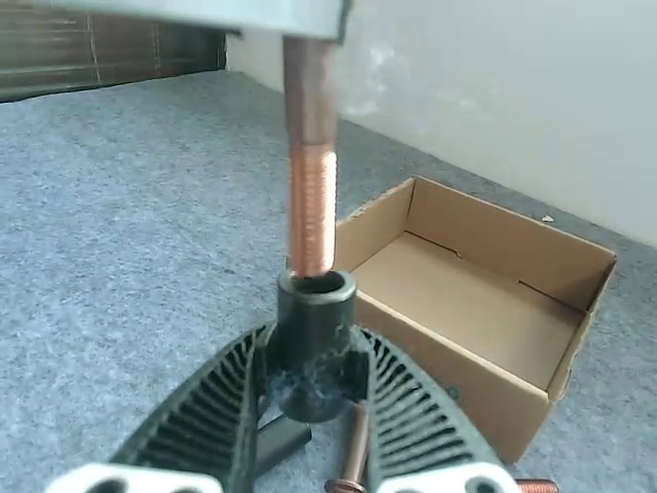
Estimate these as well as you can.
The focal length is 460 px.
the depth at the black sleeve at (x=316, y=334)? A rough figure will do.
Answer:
approx. 105 millimetres
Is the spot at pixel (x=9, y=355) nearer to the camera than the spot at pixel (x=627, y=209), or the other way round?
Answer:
the spot at pixel (x=9, y=355)
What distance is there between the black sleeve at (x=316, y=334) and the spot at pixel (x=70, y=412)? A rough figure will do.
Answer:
approx. 193 millimetres
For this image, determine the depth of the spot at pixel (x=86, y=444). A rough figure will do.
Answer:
approx. 220 millimetres
